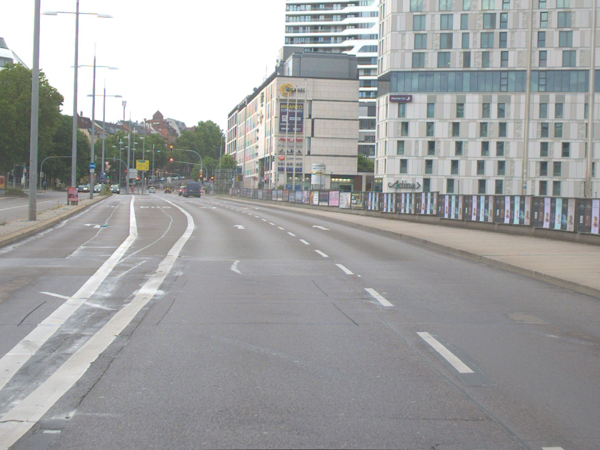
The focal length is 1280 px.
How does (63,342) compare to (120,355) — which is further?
(63,342)

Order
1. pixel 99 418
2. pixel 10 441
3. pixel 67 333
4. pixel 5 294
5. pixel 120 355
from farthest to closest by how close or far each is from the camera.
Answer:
pixel 5 294 → pixel 67 333 → pixel 120 355 → pixel 99 418 → pixel 10 441

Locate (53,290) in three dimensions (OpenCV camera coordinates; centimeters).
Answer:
(-350, 93, 1828)

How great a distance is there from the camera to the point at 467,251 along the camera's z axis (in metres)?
30.1

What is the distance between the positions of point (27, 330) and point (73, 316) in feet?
4.42

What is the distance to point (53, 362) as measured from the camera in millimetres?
10969

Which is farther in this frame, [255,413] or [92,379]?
[92,379]

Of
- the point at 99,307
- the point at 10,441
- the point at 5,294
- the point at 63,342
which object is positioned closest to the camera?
the point at 10,441

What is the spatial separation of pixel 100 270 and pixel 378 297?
21.4ft

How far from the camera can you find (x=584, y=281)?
780 inches

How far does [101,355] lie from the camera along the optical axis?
11391 millimetres

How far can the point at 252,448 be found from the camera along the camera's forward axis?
24.7ft

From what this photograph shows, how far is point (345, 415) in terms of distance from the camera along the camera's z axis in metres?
8.58

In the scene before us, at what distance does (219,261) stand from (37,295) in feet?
26.0

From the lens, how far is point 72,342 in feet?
40.8

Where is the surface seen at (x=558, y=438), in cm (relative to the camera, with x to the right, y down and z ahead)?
(158, 129, 785)

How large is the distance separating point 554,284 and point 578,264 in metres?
3.28

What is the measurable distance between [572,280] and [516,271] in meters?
2.99

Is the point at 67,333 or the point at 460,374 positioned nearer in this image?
the point at 460,374

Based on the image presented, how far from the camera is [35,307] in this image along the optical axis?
51.2 feet

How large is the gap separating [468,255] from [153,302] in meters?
13.8

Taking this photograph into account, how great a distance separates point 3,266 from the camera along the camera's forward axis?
23.0m

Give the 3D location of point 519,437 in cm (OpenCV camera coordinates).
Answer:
(136, 131, 799)
